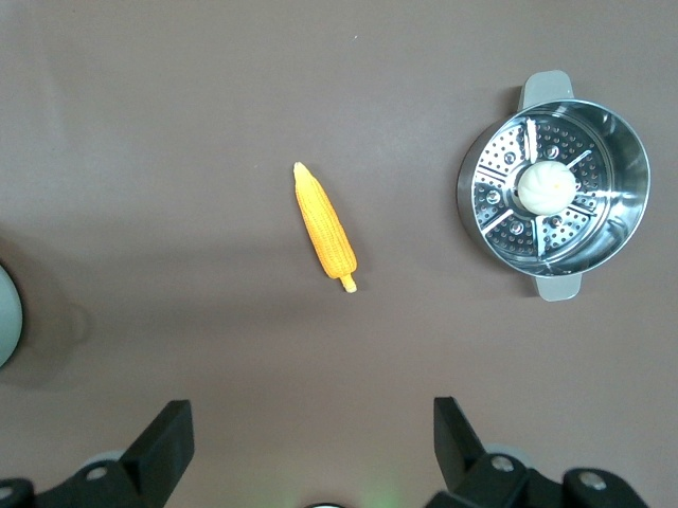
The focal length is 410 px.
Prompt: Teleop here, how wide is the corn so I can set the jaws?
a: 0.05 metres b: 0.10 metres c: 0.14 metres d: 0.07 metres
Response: a

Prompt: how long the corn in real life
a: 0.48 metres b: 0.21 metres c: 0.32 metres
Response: b

